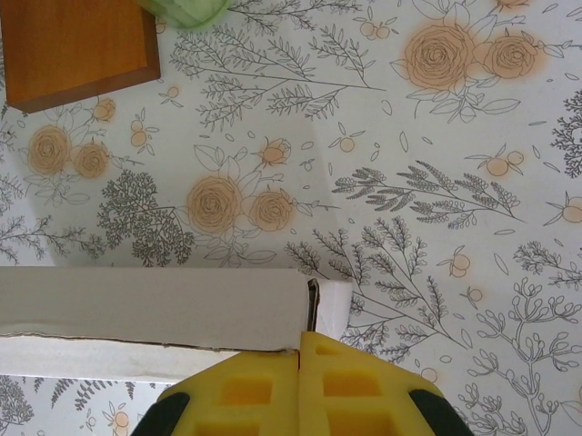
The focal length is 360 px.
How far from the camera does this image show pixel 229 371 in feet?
0.235

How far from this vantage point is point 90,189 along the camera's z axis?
0.265 m

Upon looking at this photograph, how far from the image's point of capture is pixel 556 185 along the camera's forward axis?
0.201 meters

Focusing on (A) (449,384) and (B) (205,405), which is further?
(A) (449,384)

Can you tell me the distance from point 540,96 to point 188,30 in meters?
0.236

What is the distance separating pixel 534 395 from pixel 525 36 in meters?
0.208

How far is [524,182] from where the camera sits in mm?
204

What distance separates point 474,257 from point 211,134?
0.613 feet

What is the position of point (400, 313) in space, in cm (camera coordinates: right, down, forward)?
(6.5, 5.8, 21.4)

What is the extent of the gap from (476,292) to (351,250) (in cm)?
7.6

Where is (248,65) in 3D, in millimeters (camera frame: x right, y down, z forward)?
(-31, -105, 245)

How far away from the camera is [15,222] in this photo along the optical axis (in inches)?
10.94

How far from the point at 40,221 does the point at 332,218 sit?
0.226 meters

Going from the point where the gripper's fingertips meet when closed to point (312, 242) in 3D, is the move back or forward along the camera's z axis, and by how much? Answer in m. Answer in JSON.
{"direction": "forward", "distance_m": 0.135}

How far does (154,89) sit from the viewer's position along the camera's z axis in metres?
0.259

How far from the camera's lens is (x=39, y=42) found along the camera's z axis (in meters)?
0.262

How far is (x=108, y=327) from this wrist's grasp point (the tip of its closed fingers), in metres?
0.057

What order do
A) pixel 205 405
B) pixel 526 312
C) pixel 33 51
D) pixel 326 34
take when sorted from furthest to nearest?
pixel 33 51 → pixel 326 34 → pixel 526 312 → pixel 205 405

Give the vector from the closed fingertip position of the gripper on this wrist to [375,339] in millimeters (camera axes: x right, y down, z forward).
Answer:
(48, 39, 123)

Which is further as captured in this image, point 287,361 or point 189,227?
point 189,227

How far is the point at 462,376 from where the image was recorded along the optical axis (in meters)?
0.204

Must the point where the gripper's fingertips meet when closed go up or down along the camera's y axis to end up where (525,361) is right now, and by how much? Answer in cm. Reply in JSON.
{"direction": "down", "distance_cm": 4.6}

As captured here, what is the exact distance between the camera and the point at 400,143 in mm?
220

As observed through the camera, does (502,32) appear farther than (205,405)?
Yes

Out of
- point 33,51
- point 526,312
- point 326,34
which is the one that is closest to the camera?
point 526,312

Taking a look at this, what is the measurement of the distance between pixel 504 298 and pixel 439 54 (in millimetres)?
152

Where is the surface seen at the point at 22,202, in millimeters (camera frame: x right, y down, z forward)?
(-215, -12, 278)
